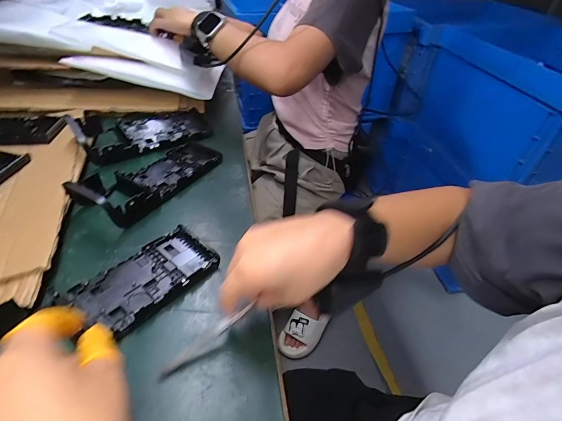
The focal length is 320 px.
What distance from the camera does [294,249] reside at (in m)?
0.248

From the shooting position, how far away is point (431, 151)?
1.428 metres

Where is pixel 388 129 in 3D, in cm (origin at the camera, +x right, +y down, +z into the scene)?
(47.4, -35.9, 142.4)

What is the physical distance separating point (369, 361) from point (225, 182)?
0.890 meters

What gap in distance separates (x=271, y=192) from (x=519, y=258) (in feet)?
2.088

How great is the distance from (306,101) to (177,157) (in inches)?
13.68

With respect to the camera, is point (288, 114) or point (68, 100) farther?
point (288, 114)

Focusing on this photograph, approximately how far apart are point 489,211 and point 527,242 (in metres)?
0.047

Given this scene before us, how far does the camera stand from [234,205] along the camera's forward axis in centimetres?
45.8

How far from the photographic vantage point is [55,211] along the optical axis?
1.232 ft

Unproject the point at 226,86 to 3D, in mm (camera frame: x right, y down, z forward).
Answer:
(-132, -302, 785)

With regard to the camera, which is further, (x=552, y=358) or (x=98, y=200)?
(x=98, y=200)

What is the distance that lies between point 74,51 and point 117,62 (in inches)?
2.94

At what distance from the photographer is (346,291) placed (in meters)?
0.275

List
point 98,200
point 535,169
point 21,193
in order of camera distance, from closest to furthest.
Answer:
point 98,200 → point 21,193 → point 535,169

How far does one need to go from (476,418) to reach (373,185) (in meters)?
1.444

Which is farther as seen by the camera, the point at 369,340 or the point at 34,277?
the point at 369,340

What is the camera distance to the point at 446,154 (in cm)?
140.3

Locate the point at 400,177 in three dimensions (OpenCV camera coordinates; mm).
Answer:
(573, -158, 1552)

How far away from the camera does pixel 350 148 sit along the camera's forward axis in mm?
849

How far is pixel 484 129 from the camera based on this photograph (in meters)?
1.274

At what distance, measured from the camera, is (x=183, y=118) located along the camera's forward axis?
1.975ft

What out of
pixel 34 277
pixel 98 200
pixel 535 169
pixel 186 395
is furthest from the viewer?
pixel 535 169
